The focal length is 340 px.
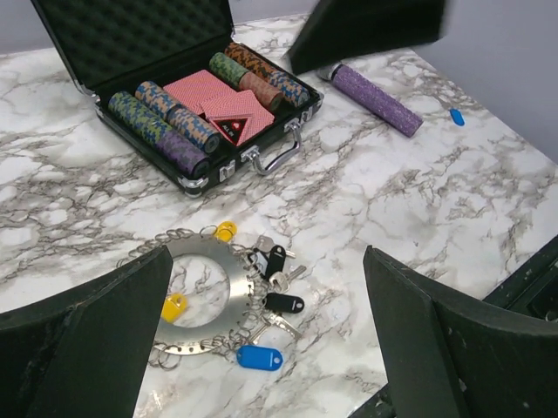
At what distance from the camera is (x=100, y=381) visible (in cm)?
9.3

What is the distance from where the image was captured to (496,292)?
1.523 feet

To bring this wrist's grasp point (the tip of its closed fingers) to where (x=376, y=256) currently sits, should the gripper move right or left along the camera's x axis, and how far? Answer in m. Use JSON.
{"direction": "right", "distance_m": 0.044}

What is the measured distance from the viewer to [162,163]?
0.439 m

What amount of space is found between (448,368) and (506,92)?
83.6cm

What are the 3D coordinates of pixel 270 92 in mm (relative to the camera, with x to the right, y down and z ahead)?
(-17, -193, 545)

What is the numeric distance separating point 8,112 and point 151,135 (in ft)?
0.732

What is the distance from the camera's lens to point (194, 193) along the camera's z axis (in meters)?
0.438

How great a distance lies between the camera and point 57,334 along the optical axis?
0.075 meters

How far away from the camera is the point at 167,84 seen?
1.787ft

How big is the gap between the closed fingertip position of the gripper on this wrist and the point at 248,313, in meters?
0.252

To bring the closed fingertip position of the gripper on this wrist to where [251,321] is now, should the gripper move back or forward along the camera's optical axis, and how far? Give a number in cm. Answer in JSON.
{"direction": "forward", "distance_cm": 22.9}

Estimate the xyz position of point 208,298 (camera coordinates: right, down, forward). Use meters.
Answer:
(-0.082, 0.096, 0.385)

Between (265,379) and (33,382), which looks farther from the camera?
(265,379)

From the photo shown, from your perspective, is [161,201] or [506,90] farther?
[506,90]

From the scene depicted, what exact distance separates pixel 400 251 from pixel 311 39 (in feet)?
1.212

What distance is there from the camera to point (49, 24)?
1.380 ft

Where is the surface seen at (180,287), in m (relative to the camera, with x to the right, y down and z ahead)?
(-0.115, 0.085, 0.386)

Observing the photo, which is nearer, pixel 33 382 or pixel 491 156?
pixel 33 382

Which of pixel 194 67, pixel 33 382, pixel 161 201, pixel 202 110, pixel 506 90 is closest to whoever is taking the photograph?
pixel 33 382

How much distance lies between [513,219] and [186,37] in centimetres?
62.0

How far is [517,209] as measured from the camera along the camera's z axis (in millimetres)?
565

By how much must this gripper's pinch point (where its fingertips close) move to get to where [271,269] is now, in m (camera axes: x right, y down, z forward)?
(-0.005, 0.049, 0.262)

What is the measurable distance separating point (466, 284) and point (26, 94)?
2.281 ft

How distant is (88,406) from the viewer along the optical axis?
0.285ft

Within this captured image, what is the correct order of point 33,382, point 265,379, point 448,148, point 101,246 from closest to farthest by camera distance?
1. point 33,382
2. point 265,379
3. point 101,246
4. point 448,148

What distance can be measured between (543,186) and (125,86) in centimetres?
72.9
